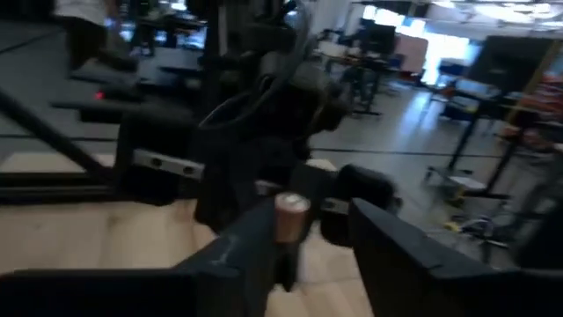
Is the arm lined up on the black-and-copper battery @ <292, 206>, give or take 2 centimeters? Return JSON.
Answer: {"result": true}
